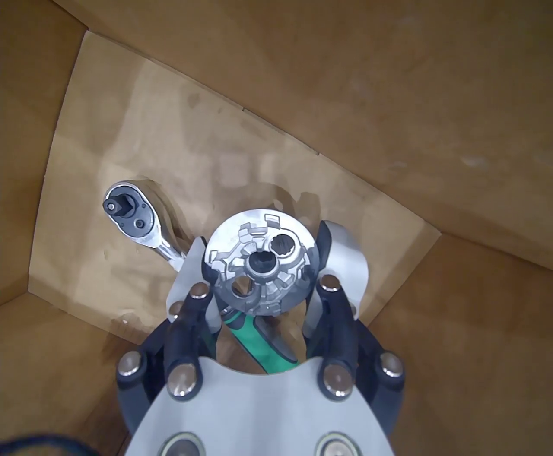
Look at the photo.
From where this photo was taken, how far away is the round metal disc at pixel (277, 229)?
Answer:
about 10 cm
Where along the depth axis is the spot at pixel (93, 394), counting from the camera?
Answer:
about 14 cm
distance camera the ratchet wrench at pixel (128, 213)
Answer:
about 13 cm
Find the distance between the spot at pixel (381, 247) and the camera.
Answer:
about 16 cm
What distance separates the spot at pixel (341, 202) from the camera?
Answer:
about 15 cm
Looking at this photo, what's the depth of the spot at pixel (100, 234)?
Answer:
about 16 cm
Give me the depth of the spot at pixel (234, 188).
Answer:
about 15 cm
